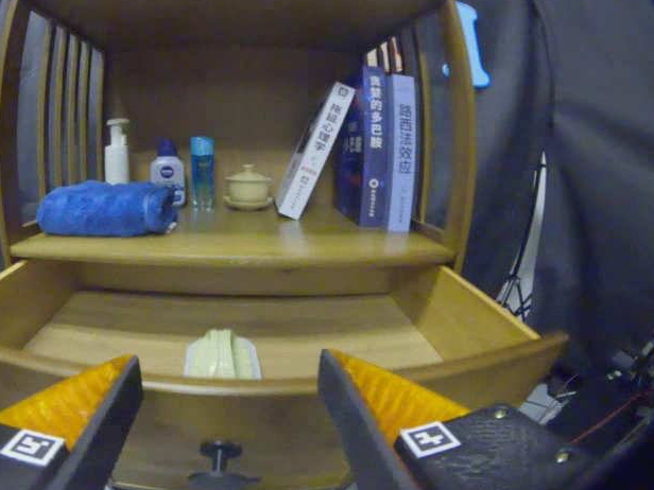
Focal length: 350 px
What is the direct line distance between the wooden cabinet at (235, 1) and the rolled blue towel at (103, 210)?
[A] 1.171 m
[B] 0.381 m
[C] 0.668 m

[B] 0.381 m

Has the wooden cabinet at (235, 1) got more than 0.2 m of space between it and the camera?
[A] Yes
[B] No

[A] Yes

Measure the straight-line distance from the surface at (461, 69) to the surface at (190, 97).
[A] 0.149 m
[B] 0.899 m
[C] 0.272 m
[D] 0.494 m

[D] 0.494 m

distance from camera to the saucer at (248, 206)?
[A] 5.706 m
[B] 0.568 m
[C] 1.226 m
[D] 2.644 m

[B] 0.568 m

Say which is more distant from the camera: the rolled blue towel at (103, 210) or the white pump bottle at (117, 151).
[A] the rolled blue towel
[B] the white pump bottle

[B] the white pump bottle

